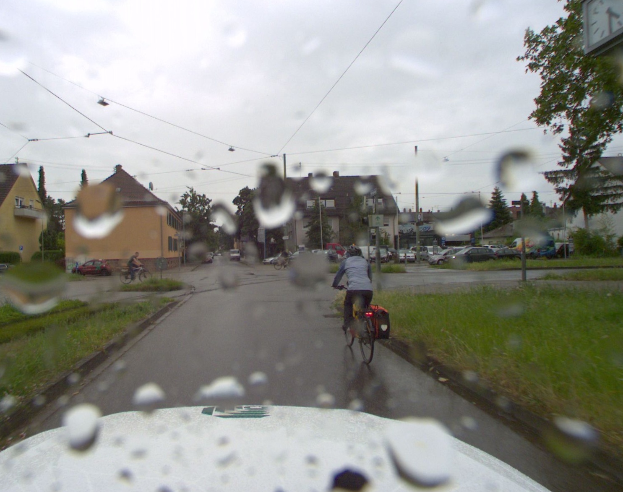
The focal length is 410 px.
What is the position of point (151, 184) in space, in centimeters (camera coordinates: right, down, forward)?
(-1803, -682, 4285)

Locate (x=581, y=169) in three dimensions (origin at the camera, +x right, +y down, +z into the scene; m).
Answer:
(27.73, -8.03, 50.30)

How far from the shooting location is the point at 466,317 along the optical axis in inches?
260

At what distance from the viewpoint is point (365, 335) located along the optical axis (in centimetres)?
597

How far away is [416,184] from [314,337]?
3907 centimetres

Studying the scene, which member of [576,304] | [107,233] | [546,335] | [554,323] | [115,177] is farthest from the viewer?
[115,177]

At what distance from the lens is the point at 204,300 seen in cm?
1304

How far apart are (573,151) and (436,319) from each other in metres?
50.0

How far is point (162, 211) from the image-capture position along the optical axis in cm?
3929

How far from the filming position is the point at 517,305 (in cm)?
681

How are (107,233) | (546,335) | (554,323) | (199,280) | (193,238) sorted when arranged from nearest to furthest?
(546,335) < (554,323) < (199,280) < (107,233) < (193,238)

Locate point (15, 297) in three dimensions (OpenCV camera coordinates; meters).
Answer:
(-8.70, 1.51, 10.48)

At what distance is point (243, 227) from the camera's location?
2338 inches

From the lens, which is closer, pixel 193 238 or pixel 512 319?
pixel 512 319

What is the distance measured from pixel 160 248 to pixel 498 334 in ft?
124

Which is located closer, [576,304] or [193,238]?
[576,304]

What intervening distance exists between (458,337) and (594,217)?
6154 centimetres

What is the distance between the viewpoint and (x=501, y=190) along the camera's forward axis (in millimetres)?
85617

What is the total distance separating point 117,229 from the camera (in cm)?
3819

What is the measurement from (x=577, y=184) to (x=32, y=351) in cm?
5542

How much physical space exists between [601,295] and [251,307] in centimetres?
747

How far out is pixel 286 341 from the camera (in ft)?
23.2

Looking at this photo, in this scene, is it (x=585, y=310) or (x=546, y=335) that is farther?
(x=585, y=310)
